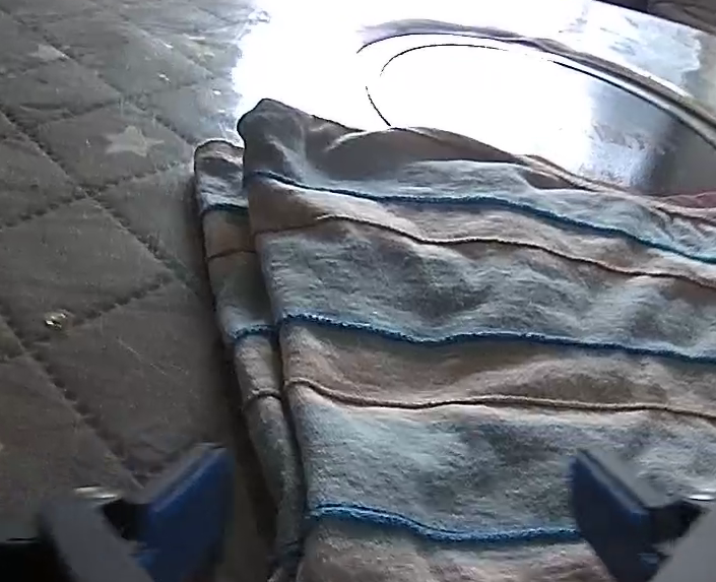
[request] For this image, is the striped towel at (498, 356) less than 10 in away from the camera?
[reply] yep
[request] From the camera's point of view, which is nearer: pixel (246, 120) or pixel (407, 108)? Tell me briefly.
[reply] Should be pixel (246, 120).
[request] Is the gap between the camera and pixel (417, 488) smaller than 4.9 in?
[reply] nope
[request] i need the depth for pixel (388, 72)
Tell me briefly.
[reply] Approximately 16.2 in.
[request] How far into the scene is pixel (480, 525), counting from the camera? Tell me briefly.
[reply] Somewhere near 6.3 in.
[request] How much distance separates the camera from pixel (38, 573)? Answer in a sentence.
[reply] It's roughly 3.3 in from the lens.
